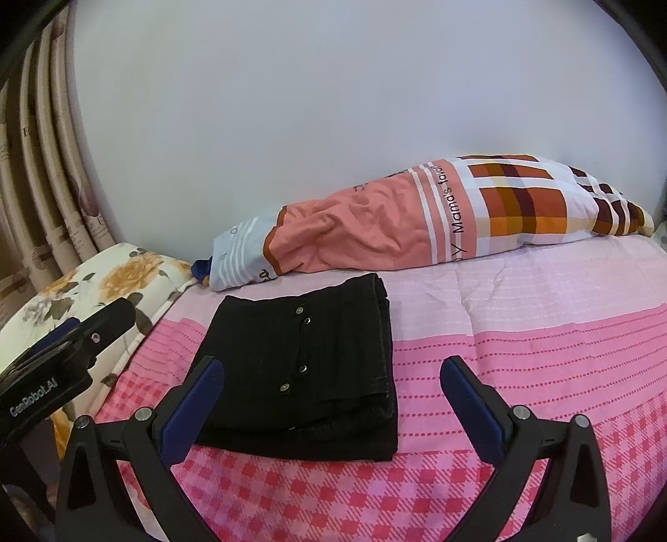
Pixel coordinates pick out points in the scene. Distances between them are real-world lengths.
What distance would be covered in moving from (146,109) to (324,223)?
0.59 meters

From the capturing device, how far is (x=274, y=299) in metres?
0.34

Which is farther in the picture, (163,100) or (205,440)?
(163,100)

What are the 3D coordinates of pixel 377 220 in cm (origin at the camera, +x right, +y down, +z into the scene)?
(6.9, -9.4, 38.7)

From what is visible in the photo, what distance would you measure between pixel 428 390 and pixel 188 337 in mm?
363

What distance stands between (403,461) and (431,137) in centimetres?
49.5

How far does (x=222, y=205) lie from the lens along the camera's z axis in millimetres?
567

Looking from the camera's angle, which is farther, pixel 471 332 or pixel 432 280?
pixel 432 280

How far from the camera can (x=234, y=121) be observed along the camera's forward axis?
442 mm

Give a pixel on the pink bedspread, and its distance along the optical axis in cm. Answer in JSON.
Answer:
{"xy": [520, 333], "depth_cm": 22.4}

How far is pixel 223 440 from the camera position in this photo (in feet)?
0.65

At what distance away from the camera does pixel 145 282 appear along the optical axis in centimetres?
42.9

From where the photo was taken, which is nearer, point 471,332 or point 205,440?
point 205,440

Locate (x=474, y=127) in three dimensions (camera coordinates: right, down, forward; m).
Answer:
(0.268, -0.292, 0.365)

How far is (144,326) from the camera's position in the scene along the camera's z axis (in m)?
0.39

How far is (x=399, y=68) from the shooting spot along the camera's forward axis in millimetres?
335

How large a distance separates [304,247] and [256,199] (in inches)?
8.33

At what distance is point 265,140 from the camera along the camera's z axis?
1.519 ft
